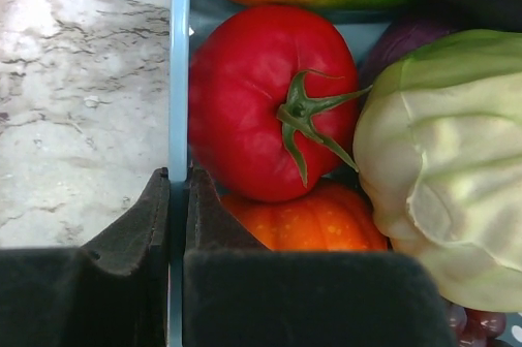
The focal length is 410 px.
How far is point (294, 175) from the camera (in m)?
0.155
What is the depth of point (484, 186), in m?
0.110
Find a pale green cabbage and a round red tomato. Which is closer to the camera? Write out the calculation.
Pale green cabbage: pixel (441, 143), depth ~ 11.9 cm
Round red tomato: pixel (274, 77), depth ~ 14.9 cm
Depths: 11.9 < 14.9
Answer: pale green cabbage
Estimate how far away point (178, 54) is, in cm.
12.4
